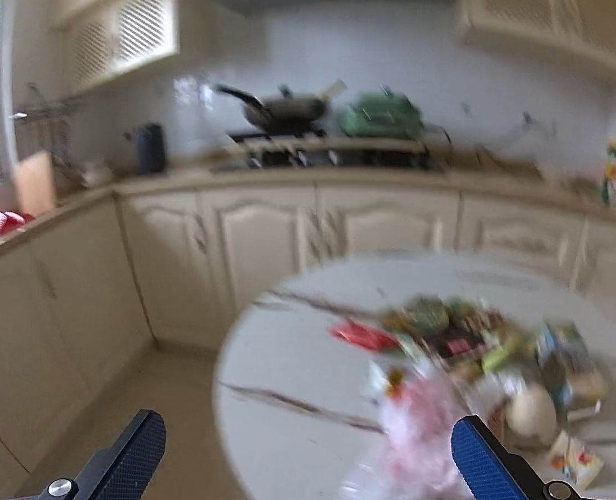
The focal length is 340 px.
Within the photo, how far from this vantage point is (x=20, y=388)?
2.639 feet

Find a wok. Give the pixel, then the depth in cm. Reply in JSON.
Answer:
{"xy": [284, 111], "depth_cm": 120.5}

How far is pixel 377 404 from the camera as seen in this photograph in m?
0.331

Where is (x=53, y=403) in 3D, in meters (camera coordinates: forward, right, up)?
(0.932, -0.897, -0.480)

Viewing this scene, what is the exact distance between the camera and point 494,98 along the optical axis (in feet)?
4.326

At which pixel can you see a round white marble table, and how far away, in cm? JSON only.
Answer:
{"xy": [301, 367], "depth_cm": 39.5}

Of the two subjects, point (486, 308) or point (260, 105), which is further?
point (260, 105)

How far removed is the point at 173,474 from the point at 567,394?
3.633 feet

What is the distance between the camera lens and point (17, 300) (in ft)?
2.775

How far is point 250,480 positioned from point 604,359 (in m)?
0.475

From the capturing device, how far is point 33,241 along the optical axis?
91.9 cm

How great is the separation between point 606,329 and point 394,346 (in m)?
0.368

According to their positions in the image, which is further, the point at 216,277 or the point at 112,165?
the point at 112,165

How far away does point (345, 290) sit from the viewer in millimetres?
556

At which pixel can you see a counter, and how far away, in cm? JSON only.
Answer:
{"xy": [306, 191], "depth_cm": 110.7}

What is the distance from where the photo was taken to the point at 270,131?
1239mm

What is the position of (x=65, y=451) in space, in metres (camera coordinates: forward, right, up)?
(0.935, -0.909, -0.681)

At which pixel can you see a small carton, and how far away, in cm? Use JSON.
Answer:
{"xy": [577, 461], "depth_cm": 21.9}

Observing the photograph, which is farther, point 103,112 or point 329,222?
point 103,112

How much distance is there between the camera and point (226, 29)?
4.884ft

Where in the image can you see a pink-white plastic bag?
[417,455]

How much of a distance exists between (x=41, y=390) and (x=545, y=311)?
4.546 feet
